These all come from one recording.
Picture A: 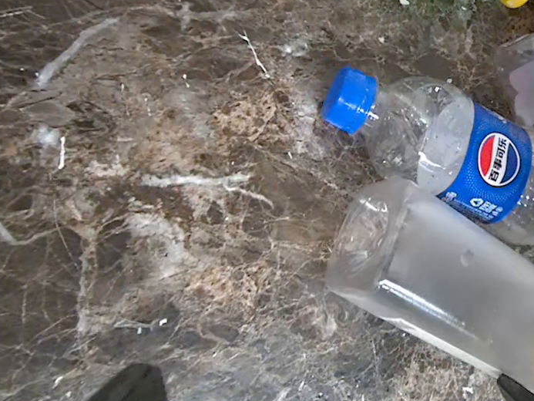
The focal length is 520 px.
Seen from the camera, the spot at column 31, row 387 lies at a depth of 248 mm.
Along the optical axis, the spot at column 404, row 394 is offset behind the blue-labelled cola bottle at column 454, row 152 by 47 mm.
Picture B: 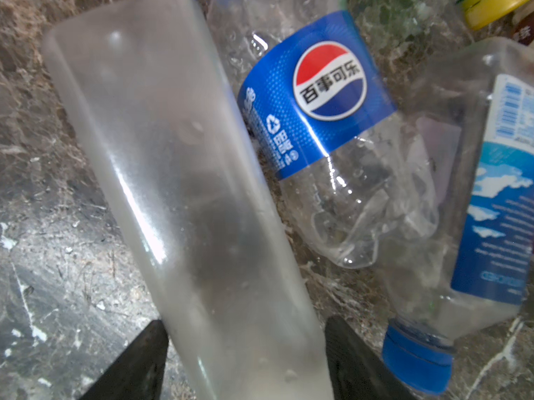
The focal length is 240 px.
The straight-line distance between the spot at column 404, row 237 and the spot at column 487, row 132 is 57 mm.
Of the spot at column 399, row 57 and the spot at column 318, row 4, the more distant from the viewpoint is the spot at column 399, row 57.
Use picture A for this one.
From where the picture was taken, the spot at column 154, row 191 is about 261 mm away.
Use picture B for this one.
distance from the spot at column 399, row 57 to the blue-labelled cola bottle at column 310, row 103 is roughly 112 mm
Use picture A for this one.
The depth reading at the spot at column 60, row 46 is 249 mm.
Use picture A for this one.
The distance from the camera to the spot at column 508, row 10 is 334 mm.
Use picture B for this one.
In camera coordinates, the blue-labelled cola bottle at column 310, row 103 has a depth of 86 mm.
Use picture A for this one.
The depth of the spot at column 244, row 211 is 273 mm.
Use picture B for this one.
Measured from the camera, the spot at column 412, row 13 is 157 mm away.
